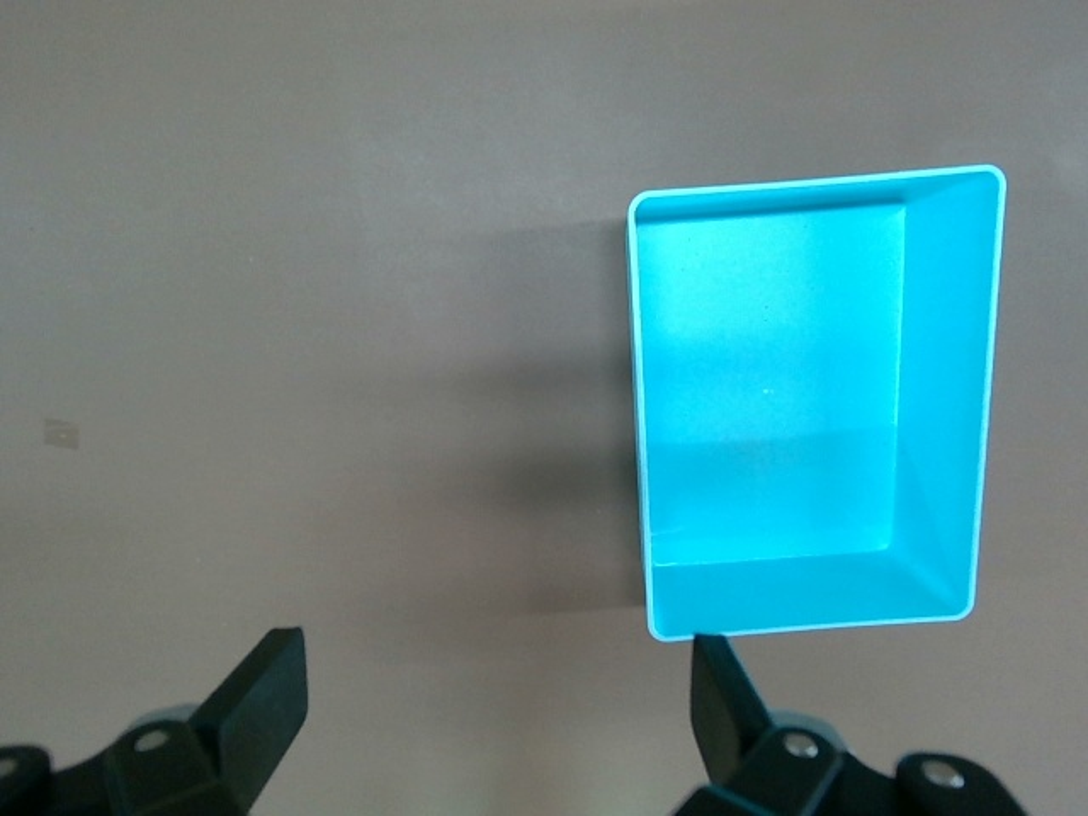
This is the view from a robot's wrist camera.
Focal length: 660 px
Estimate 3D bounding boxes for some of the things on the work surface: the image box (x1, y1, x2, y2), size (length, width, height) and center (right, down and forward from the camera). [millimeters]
blue plastic bin: [629, 167, 1005, 641], [322, 232, 94], [191, -1, 499] mm

